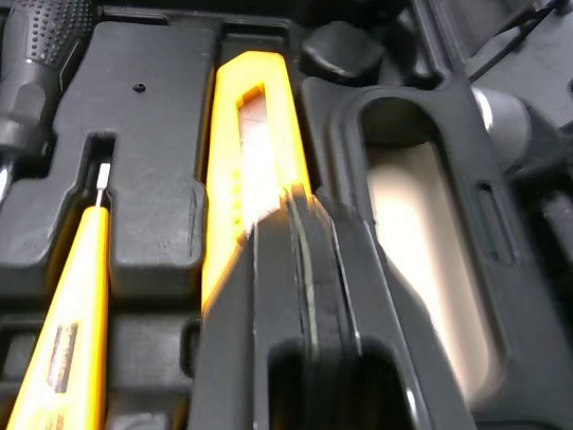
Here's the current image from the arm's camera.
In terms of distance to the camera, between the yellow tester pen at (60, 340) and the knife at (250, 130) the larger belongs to the knife.
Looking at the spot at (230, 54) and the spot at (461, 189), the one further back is the spot at (230, 54).
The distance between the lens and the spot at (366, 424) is 6.1 cm.
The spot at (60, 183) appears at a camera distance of 9.6 cm.
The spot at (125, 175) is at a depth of 9.9 cm.
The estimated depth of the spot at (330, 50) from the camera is 13.2 cm.
